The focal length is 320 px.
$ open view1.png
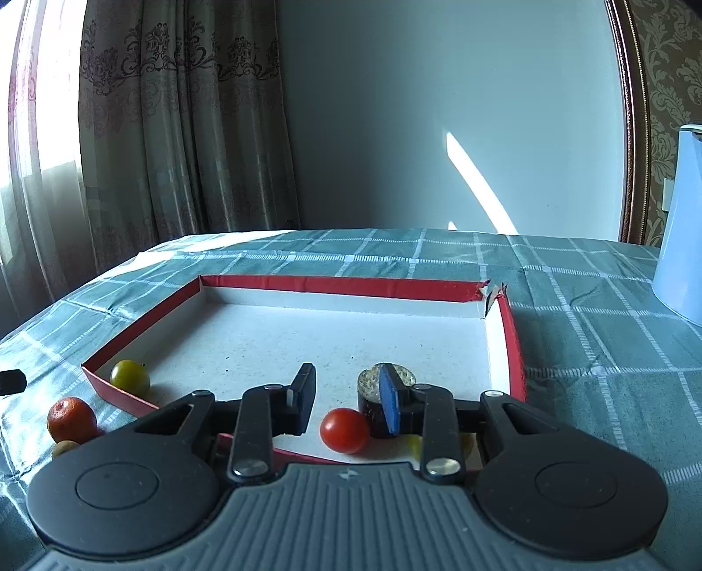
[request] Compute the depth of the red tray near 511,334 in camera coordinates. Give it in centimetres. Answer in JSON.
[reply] {"result_cm": 21.0}
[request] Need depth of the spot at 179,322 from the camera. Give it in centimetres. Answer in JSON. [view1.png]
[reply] {"result_cm": 32.6}
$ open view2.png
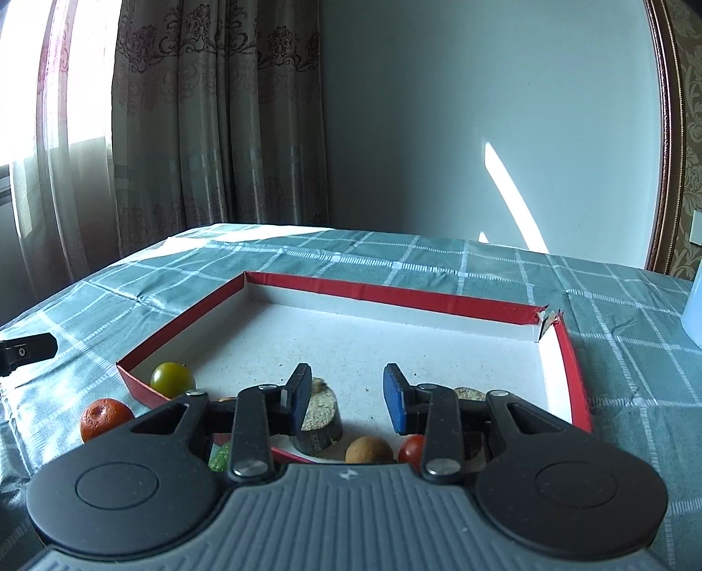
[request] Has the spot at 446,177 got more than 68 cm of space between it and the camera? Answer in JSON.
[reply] {"result": true}
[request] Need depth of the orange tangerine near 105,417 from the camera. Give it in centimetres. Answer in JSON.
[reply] {"result_cm": 15.9}
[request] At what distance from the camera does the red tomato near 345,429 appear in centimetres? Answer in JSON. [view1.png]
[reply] {"result_cm": 16.7}
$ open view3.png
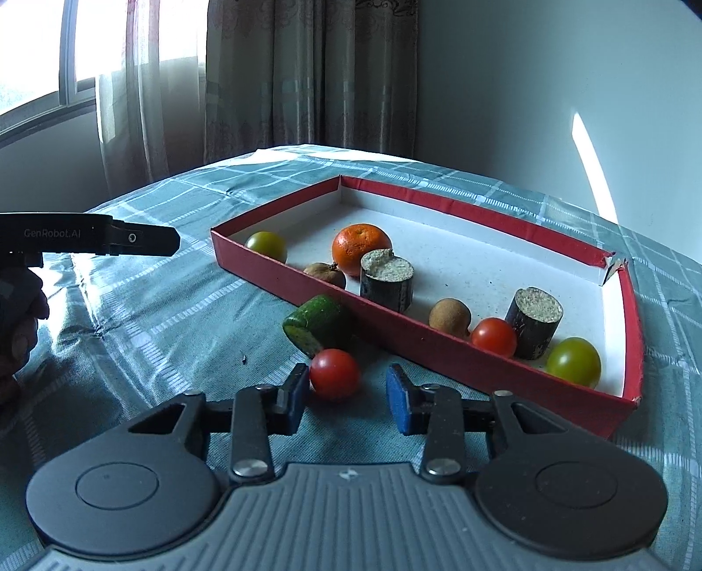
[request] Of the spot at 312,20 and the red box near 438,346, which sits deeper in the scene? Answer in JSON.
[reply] {"result": "spot at 312,20"}
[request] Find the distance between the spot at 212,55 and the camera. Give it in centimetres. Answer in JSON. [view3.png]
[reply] {"result_cm": 68.2}
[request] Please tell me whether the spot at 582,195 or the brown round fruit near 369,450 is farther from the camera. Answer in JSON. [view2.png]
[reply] {"result": "spot at 582,195"}
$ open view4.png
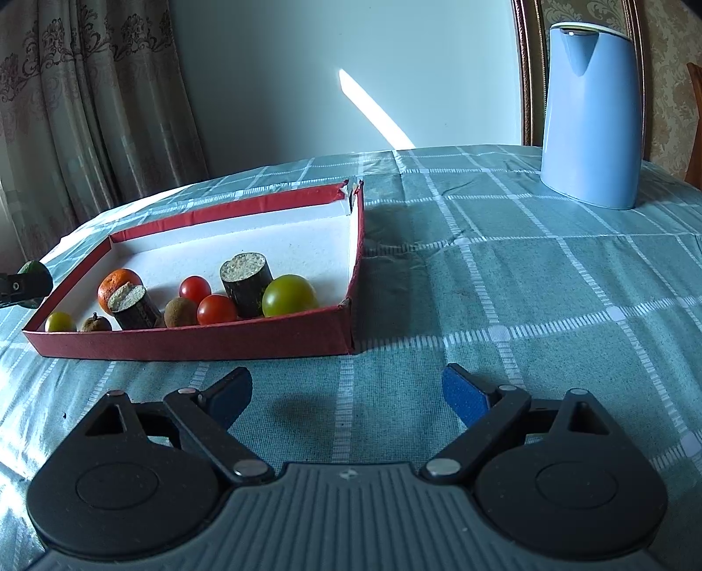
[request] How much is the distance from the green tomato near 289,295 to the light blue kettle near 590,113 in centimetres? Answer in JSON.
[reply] {"result_cm": 38.5}
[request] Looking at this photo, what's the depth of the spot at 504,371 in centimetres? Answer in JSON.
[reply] {"result_cm": 15.4}
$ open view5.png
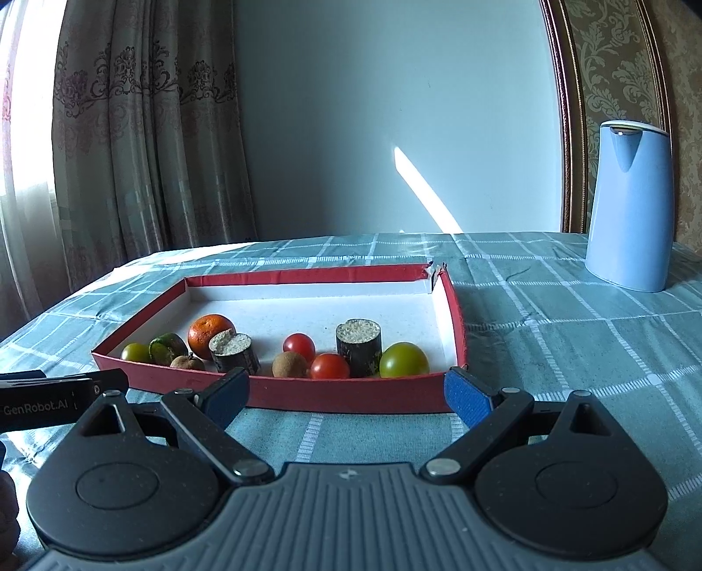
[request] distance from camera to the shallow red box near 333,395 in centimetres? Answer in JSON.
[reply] {"result_cm": 20.0}
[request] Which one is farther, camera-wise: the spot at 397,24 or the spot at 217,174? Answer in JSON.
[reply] {"result": "spot at 217,174"}
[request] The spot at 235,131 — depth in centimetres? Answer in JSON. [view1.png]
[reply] {"result_cm": 108.9}
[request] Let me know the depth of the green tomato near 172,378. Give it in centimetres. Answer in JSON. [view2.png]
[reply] {"result_cm": 20.2}
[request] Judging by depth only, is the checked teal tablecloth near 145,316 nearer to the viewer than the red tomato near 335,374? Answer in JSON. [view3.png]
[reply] {"result": false}
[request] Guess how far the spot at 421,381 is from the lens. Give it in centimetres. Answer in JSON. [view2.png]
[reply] {"result_cm": 24.0}
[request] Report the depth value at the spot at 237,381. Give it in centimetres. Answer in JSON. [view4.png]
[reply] {"result_cm": 11.4}
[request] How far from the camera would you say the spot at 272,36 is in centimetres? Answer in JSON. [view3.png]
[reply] {"result_cm": 74.6}
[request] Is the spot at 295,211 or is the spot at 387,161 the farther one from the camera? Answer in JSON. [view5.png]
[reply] {"result": "spot at 295,211"}
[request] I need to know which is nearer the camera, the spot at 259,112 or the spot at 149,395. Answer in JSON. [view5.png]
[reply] {"result": "spot at 149,395"}
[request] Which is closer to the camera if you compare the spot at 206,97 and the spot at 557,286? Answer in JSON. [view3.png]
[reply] {"result": "spot at 557,286"}
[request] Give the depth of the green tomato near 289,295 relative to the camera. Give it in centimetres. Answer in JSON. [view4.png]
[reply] {"result_cm": 18.8}
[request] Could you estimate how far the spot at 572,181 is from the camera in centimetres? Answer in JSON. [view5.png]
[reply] {"result_cm": 76.2}
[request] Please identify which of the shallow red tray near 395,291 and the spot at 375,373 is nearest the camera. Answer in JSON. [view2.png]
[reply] {"result": "spot at 375,373"}
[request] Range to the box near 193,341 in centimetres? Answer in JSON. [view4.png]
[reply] {"result_cm": 17.7}
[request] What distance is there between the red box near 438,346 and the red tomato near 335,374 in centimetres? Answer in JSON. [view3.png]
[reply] {"result_cm": 5.5}
